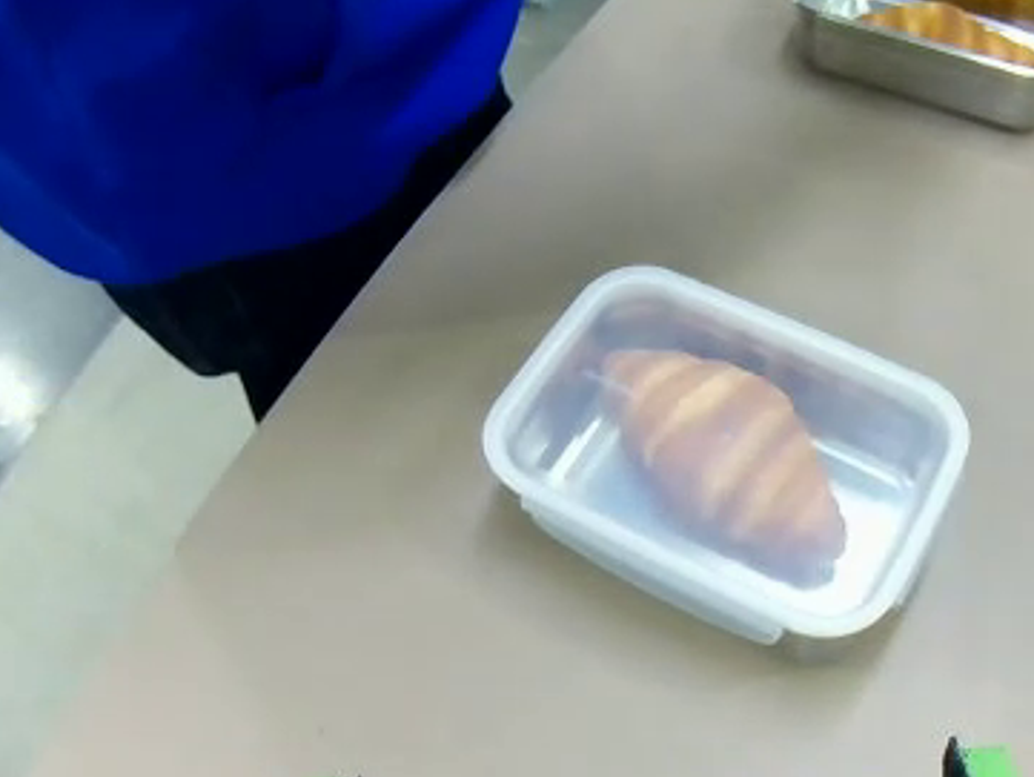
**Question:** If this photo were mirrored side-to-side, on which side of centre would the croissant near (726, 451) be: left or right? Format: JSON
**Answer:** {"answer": "left"}

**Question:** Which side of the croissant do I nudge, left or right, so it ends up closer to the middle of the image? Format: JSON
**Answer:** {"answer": "right"}

